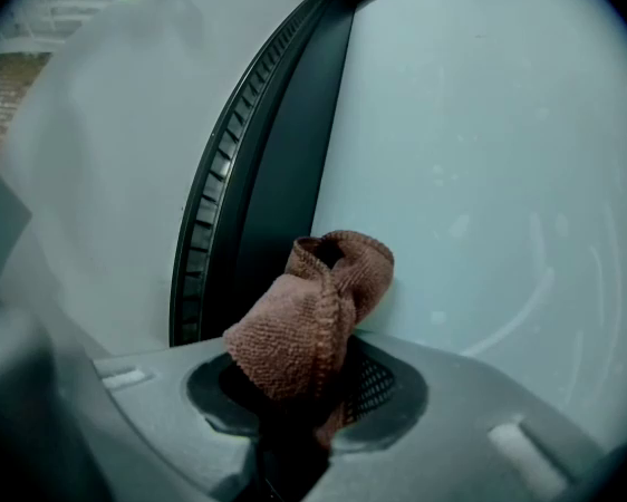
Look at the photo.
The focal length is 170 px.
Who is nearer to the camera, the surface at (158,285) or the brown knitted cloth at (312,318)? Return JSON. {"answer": "brown knitted cloth at (312,318)"}
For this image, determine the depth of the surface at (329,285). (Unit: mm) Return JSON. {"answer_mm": 69}
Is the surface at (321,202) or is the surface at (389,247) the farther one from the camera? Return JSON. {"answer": "surface at (321,202)"}
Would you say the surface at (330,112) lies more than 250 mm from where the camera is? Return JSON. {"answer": false}
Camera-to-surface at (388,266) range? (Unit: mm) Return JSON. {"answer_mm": 81}
